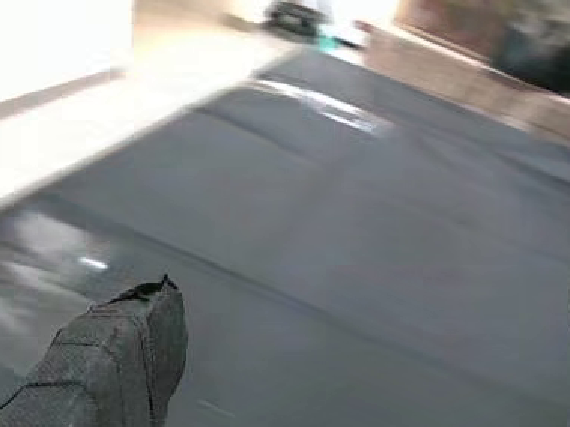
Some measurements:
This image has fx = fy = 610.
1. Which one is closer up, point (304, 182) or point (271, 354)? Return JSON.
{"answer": "point (271, 354)"}
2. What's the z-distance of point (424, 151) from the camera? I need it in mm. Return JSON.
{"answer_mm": 632}
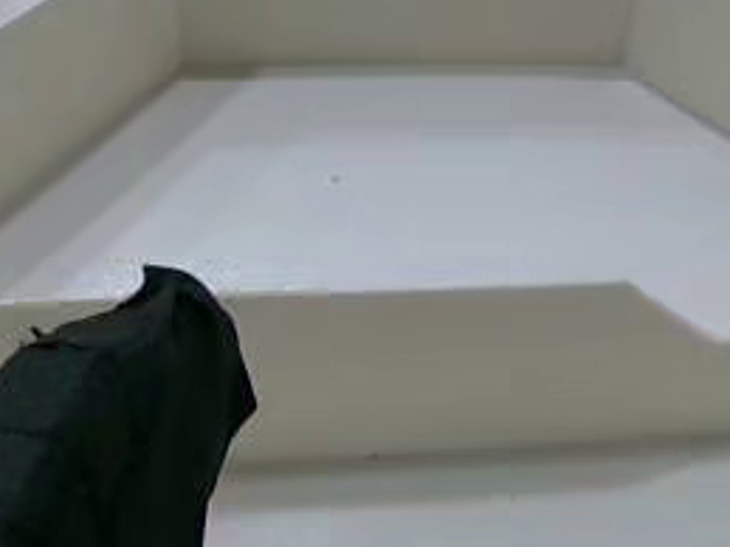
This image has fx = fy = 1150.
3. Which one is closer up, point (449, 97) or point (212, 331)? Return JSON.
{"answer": "point (212, 331)"}
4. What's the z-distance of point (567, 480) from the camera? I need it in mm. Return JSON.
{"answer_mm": 150}
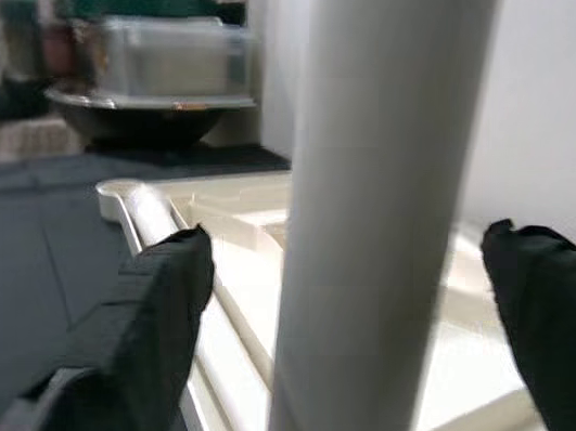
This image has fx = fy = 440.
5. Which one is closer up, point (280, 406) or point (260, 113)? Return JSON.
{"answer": "point (280, 406)"}
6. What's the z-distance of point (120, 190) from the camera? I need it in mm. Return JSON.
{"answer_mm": 545}
